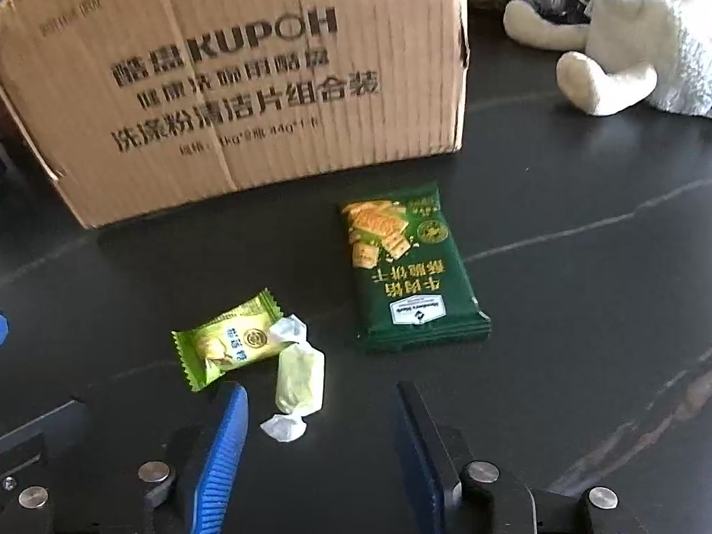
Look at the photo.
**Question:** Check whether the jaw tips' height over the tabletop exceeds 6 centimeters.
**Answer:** no

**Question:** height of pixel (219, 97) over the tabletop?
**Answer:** Its height is 6.5 centimeters.

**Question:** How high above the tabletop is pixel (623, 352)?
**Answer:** Its height is 0.0 centimeters.

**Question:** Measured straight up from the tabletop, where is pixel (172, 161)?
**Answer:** It's 3.6 centimeters up.

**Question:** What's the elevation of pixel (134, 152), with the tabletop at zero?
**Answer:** It's 4.8 centimeters up.

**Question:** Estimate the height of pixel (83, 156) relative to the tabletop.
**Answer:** Its height is 5.6 centimeters.

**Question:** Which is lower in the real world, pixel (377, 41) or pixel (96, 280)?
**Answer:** It's pixel (96, 280).

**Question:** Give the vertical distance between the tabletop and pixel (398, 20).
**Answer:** It's 8.7 centimeters up.

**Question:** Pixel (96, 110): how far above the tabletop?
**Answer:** It's 7.9 centimeters up.

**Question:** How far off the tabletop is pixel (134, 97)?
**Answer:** It's 7.8 centimeters up.

